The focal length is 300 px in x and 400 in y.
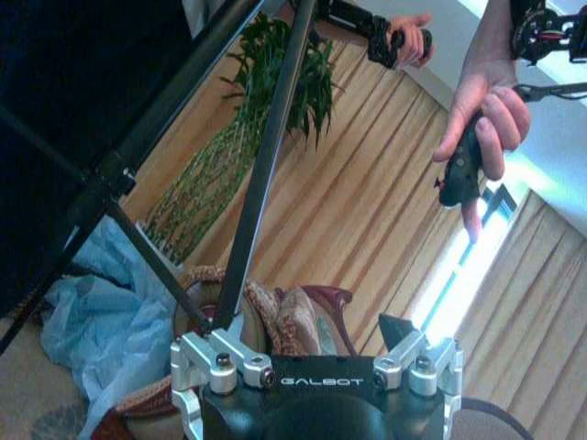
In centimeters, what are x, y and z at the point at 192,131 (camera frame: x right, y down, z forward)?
(-87.5, -57.2, 247.0)

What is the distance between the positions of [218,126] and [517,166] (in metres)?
2.485

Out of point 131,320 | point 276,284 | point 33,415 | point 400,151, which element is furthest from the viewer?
point 400,151

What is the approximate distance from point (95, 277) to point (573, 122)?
9.130ft

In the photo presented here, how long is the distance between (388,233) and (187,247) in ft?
4.919

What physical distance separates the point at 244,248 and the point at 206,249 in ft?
6.299

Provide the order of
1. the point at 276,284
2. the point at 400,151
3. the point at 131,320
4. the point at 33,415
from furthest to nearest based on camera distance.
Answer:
the point at 400,151 → the point at 276,284 → the point at 131,320 → the point at 33,415

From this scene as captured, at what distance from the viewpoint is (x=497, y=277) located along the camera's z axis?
7.773 ft

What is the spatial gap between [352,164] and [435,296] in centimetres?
101.5

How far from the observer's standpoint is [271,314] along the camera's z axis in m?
0.942

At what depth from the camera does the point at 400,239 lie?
7.754ft

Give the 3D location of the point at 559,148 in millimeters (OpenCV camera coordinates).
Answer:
(1859, -404, 2118)

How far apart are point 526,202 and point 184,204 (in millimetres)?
2694

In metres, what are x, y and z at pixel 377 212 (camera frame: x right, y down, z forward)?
(0.639, -0.069, 2.405)

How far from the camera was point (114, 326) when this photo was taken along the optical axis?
1156 mm

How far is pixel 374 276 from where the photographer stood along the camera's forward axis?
2304 mm

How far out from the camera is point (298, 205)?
2402 mm

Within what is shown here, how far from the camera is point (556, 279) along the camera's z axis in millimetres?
2360

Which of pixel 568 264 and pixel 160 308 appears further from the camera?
pixel 568 264

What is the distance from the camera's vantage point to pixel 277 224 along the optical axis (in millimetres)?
2354

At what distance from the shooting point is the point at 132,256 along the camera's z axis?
1305mm
